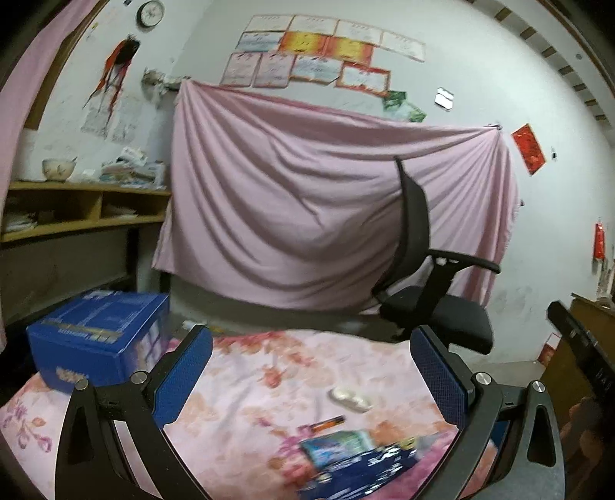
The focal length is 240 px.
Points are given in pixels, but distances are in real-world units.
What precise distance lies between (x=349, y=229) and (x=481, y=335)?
0.718 m

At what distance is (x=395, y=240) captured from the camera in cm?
106.3

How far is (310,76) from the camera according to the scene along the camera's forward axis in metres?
0.991

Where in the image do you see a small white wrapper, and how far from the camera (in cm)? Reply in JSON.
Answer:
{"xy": [351, 399], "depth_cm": 26.6}

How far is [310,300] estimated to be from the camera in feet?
3.711

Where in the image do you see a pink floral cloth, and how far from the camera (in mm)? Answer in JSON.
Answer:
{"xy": [269, 369], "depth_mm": 293}

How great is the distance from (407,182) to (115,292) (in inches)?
33.02

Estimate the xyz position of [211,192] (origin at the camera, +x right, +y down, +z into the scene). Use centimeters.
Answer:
(-45.8, -31.4, 101.7)

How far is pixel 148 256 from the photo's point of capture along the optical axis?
1.179 metres

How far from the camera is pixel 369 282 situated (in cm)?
110.7

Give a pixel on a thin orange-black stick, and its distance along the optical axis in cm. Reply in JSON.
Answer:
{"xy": [327, 423], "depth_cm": 21.6}

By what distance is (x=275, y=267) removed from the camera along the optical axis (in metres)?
1.090

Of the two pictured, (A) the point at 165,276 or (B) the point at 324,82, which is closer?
(B) the point at 324,82

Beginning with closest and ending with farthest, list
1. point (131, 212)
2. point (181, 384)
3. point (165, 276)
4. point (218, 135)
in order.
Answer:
point (181, 384), point (131, 212), point (218, 135), point (165, 276)

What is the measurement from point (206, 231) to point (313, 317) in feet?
2.241

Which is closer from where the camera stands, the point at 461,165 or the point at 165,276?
the point at 461,165

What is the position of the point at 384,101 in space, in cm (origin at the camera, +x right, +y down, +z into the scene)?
(40.3, -84.0, 100.3)

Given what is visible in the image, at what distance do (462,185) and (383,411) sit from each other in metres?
1.226

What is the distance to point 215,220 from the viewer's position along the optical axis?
1044 mm

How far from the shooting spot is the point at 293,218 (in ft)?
3.467

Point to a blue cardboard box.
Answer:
[96,339]
